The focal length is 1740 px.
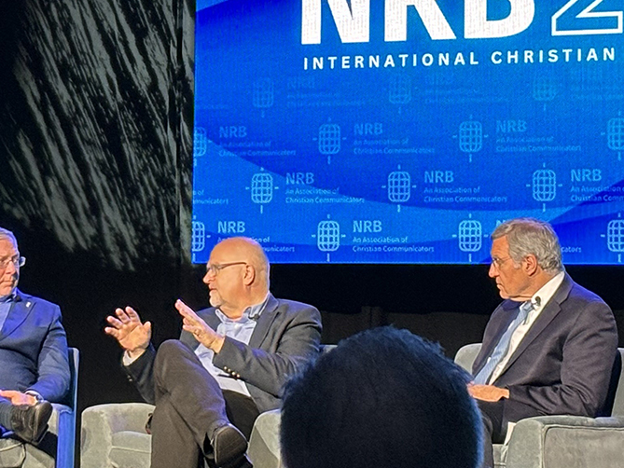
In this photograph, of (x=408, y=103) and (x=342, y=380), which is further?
(x=408, y=103)

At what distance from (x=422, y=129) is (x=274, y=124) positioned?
1.77 ft

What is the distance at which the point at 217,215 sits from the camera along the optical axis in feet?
20.7

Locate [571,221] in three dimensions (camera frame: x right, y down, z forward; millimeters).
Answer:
(869, -44, 5951)

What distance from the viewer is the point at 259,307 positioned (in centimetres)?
513

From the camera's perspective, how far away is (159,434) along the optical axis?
476 cm

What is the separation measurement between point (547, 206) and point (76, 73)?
1.98 meters

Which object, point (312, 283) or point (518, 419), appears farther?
point (312, 283)

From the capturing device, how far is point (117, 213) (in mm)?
6731

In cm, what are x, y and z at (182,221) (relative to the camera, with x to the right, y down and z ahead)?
(-49, -5, 664)

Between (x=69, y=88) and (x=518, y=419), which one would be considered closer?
(x=518, y=419)

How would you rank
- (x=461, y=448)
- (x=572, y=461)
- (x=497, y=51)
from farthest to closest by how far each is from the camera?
(x=497, y=51)
(x=572, y=461)
(x=461, y=448)

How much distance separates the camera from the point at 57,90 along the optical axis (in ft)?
22.3

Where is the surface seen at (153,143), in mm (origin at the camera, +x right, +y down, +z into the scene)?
(-612, -351, 6698)

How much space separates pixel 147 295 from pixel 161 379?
75.8 inches

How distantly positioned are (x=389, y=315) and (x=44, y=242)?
1.41m

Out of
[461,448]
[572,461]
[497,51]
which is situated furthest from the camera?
[497,51]

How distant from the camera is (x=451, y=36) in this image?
6.10m

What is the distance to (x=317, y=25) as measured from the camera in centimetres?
622

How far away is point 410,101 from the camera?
6.13 meters

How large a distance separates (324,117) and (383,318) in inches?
30.5

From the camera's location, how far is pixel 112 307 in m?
6.76

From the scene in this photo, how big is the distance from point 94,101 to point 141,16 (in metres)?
0.38
